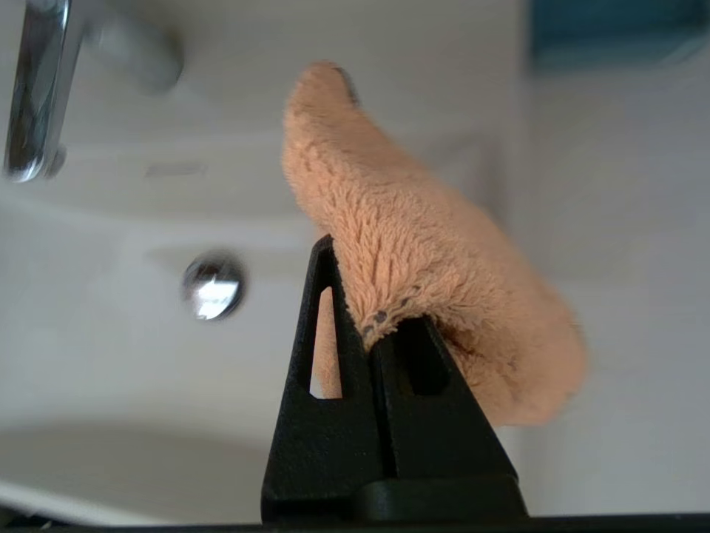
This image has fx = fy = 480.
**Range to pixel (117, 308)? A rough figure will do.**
I'd say 0.56 metres.

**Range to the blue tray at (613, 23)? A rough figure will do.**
I'd say 0.33 metres.

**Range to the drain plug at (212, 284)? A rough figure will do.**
I'd say 0.52 metres.

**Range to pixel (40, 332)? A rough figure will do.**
I'd say 0.55 metres.

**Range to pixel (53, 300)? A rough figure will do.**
I'd say 0.56 metres.

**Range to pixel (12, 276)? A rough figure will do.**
I'd say 0.54 metres.

